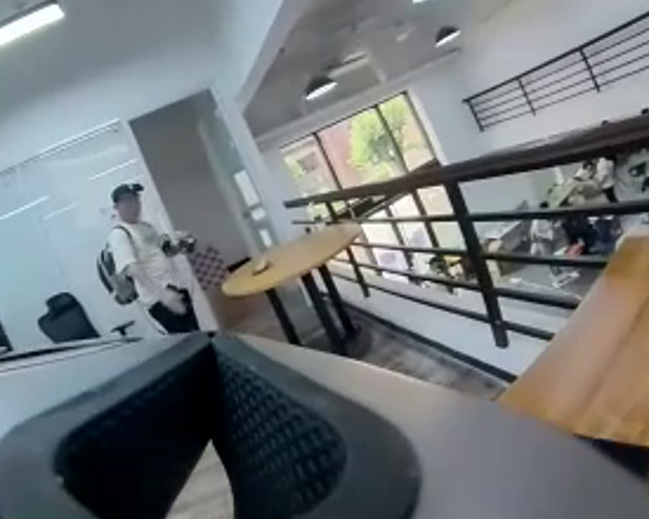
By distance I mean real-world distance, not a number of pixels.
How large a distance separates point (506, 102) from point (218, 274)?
6.09 m

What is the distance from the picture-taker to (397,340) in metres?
2.31

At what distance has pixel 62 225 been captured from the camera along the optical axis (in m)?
2.46

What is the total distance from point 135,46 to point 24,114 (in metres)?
1.21

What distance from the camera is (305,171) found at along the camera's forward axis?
6.22m

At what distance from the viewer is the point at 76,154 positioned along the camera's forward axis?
2.43 meters

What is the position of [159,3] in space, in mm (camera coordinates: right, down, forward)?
(-1414, -2319, 2453)

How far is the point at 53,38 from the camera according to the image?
2.03 metres

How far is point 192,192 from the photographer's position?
13.795 feet

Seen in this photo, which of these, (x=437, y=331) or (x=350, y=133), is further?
(x=350, y=133)

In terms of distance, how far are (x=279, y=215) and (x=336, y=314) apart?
3.479ft

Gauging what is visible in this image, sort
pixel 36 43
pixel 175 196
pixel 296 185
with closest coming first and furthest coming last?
pixel 36 43 < pixel 175 196 < pixel 296 185

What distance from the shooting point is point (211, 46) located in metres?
2.78

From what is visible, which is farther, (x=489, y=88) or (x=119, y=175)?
(x=489, y=88)

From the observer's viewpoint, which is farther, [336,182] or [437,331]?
[336,182]

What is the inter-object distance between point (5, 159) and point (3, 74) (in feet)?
2.67

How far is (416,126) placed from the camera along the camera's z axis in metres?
6.75

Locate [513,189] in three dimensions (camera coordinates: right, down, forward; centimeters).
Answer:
(344.5, -110.0, 641.7)

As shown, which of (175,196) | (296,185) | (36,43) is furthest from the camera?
(296,185)

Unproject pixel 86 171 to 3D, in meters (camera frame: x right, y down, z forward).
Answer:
(-1.984, -0.679, 2.489)

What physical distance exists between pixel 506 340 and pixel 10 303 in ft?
11.27

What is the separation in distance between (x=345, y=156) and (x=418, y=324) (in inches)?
183.50

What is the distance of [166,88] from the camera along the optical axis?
2659 mm
